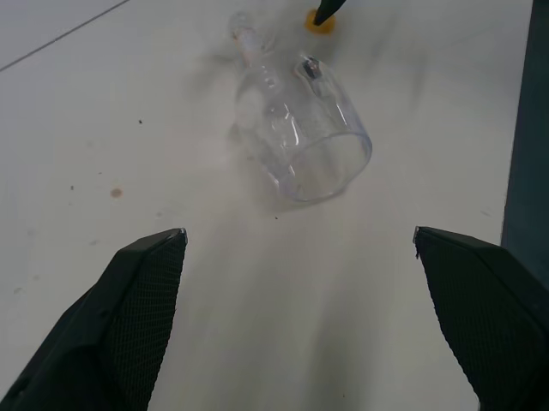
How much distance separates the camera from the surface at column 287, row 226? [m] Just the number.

0.214

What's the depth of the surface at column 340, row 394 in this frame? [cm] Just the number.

16.3

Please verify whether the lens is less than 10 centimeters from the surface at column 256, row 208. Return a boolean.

false

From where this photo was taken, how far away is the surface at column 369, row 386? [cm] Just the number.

16.4

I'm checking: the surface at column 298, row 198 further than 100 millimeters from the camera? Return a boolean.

true

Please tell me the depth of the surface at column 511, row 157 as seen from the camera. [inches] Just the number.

10.4

